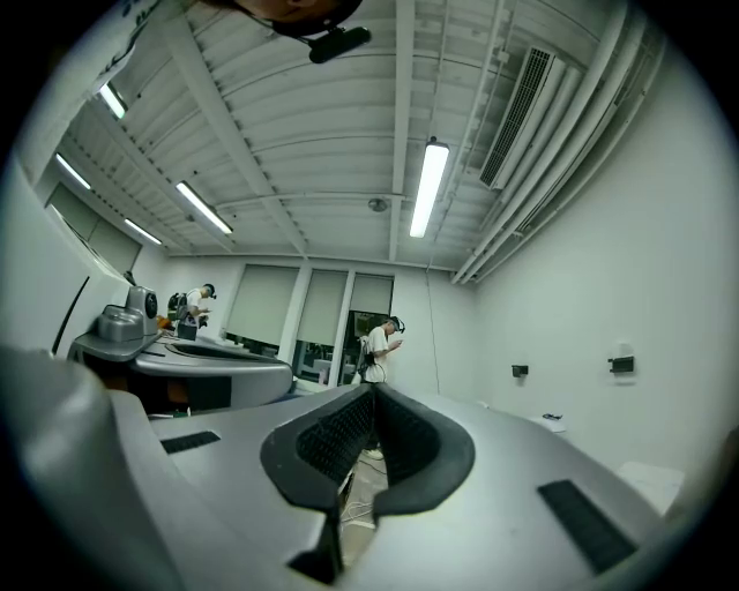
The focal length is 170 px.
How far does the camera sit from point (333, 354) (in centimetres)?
295.9

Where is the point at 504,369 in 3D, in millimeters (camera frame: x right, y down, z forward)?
(1742, 961, 1923)

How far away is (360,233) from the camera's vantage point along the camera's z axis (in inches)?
110.58

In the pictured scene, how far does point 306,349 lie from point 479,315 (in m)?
3.208

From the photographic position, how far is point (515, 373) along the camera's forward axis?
1609 millimetres

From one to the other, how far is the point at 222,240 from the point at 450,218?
14.526 ft

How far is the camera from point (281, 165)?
1.660 m

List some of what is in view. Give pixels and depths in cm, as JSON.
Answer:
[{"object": "headset", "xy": [398, 324], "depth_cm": 223.1}]

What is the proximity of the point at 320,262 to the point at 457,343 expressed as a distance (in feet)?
9.885

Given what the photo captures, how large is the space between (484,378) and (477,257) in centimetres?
189.4

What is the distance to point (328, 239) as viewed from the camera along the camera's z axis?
120.02 inches

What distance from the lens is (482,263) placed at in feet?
7.885

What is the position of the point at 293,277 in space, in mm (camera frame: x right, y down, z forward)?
(-1660, -428, 3447)

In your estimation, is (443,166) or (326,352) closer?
(443,166)

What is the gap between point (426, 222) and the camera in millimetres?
1936

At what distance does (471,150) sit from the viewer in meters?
1.253

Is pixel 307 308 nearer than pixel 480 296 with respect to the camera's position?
No

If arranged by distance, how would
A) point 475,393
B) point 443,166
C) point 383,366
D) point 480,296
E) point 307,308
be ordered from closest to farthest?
1. point 443,166
2. point 383,366
3. point 475,393
4. point 480,296
5. point 307,308
